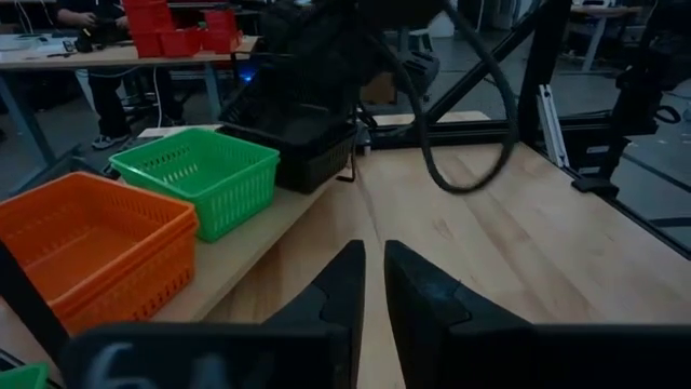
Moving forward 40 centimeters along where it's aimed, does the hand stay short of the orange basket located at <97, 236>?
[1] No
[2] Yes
1

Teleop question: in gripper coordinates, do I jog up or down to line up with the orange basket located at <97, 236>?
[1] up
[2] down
2

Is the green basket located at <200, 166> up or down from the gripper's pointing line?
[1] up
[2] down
2

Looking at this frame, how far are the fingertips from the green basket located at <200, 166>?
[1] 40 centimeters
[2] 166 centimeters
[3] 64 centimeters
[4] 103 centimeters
1

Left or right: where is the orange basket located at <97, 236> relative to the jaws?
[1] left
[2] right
1

